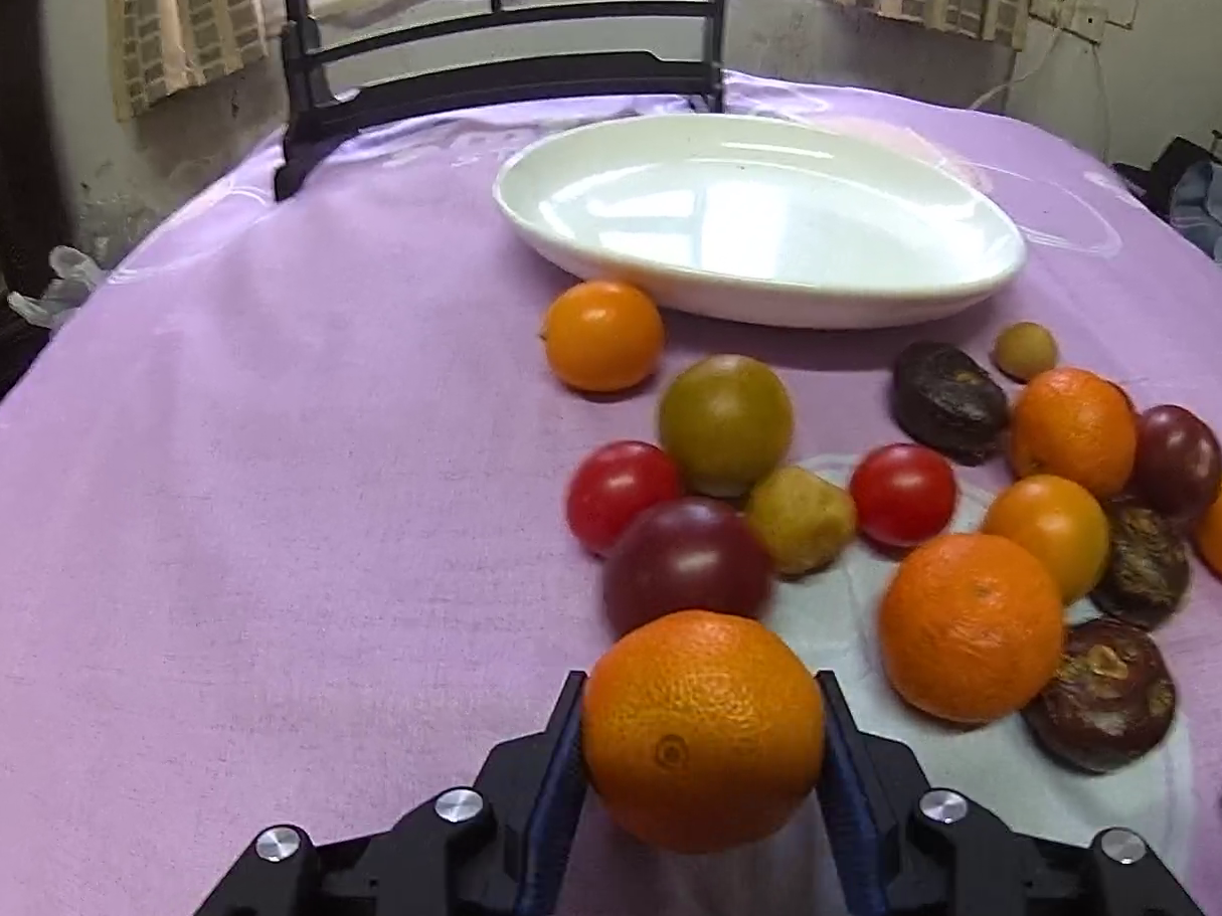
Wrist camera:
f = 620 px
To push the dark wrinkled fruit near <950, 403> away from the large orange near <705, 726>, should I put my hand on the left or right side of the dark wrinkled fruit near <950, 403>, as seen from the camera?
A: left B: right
A
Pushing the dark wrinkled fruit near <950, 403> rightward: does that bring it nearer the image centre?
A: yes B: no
B
